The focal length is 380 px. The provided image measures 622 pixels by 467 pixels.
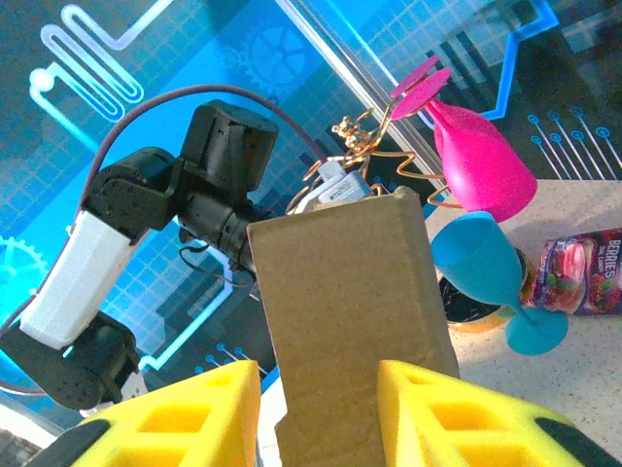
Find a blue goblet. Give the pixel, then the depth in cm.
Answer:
[480,261], 38.8 cm

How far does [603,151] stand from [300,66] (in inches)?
23.04

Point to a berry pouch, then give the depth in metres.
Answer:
[583, 274], 0.442 metres

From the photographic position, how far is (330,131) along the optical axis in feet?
2.85

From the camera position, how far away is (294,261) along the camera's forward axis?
9.7 cm

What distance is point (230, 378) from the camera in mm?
80

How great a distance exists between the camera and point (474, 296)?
1.394 feet

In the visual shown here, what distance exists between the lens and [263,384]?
35.65 inches

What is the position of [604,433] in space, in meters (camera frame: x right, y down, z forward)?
(0.264, 0.177, 0.341)

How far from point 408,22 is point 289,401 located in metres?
0.68

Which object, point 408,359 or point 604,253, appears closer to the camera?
point 408,359

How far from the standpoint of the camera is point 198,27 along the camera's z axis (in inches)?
30.27

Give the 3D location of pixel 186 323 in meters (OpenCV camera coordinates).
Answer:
(-0.284, 0.193, 0.853)

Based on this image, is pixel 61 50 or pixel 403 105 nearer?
pixel 403 105

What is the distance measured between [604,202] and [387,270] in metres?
0.59

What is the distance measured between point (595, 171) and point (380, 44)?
0.43 meters

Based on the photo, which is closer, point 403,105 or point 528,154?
point 403,105

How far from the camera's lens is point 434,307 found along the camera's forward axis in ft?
0.32

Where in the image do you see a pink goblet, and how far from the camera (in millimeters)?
(480,161), 412 millimeters

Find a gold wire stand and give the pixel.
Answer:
[355,141]

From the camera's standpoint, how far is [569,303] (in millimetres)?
440
